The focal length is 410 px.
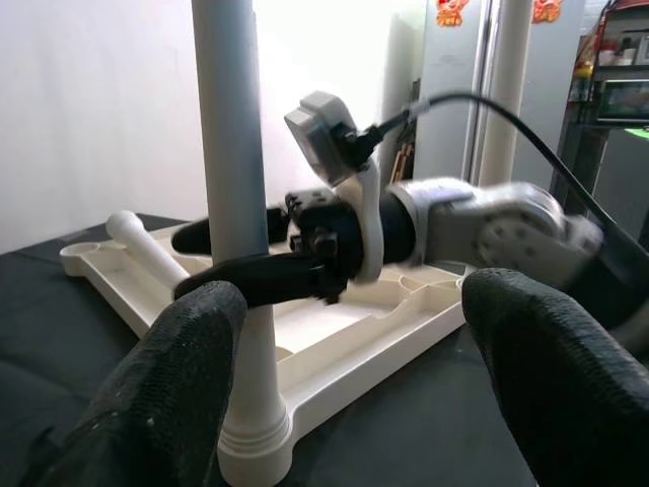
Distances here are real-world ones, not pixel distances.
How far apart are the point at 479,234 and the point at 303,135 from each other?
4.78 inches

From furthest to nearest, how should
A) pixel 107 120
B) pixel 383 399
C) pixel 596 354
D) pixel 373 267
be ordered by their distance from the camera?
pixel 107 120 > pixel 383 399 > pixel 373 267 > pixel 596 354

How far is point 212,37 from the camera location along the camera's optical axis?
19.0 cm

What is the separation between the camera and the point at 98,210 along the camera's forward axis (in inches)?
31.76

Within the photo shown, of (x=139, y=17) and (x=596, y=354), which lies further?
(x=139, y=17)

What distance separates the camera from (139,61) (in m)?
0.822

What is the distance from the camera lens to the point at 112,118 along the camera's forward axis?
803 mm

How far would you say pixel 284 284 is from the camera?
21.3 cm

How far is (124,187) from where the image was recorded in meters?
0.836

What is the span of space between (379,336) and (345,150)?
22.4cm

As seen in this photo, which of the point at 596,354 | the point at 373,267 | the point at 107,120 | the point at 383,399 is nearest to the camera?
the point at 596,354

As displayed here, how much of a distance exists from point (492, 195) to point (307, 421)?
19.7 cm

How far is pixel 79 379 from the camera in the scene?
1.186ft

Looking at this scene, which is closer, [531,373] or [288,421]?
[531,373]

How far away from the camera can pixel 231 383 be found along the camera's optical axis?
0.089 meters

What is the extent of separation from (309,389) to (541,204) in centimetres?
20.9

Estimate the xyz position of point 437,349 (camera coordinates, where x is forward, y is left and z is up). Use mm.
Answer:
(403, -107, -103)

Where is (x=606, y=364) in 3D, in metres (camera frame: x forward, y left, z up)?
(0.061, -0.042, -0.018)

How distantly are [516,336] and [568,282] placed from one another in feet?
0.620

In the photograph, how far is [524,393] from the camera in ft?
0.248

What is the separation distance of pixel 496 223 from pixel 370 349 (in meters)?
0.179

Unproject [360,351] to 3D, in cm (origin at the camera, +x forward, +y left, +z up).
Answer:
(37.1, -2.9, -9.6)

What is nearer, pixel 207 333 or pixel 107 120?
pixel 207 333
